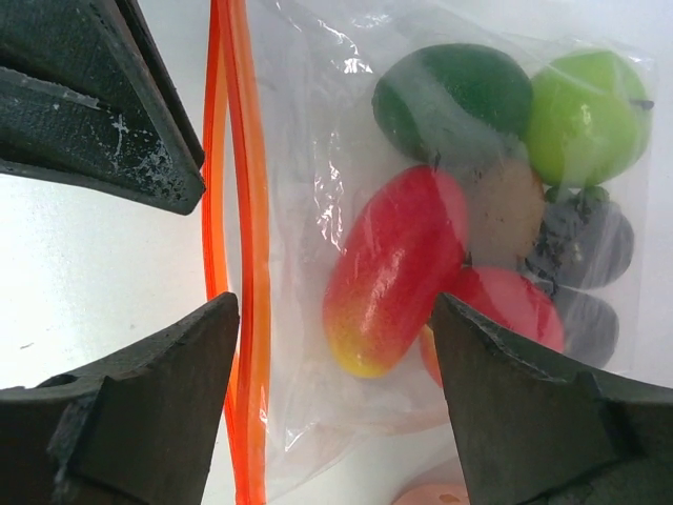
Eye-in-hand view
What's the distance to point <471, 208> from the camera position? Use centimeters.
21.5 centimeters.

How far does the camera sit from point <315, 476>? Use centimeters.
25.6 centimeters.

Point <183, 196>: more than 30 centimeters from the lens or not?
No.

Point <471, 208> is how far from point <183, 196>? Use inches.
5.8 inches.

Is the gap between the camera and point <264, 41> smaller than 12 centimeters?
No.

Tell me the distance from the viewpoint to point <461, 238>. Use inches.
8.3 inches.

